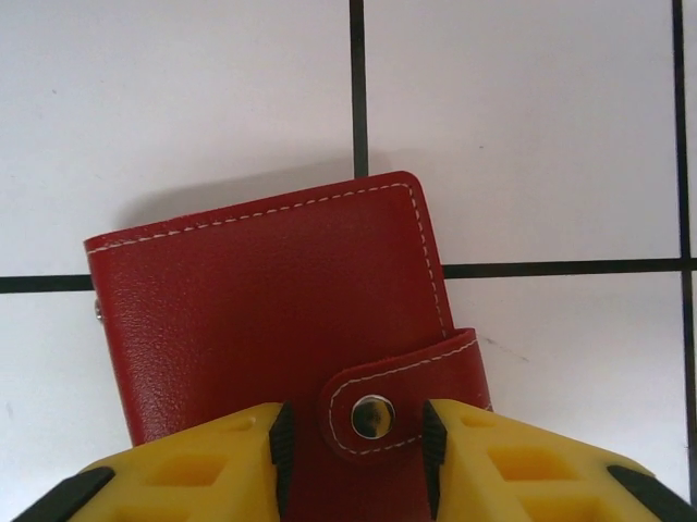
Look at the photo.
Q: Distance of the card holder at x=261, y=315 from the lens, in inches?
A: ~3.7 in
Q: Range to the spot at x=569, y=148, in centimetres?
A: ~12.4 cm
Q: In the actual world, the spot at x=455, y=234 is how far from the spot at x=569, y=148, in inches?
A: ~1.7 in
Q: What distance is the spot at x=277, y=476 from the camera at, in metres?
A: ~0.079 m
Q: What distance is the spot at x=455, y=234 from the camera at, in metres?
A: ~0.119 m
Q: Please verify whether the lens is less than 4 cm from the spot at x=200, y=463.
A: no
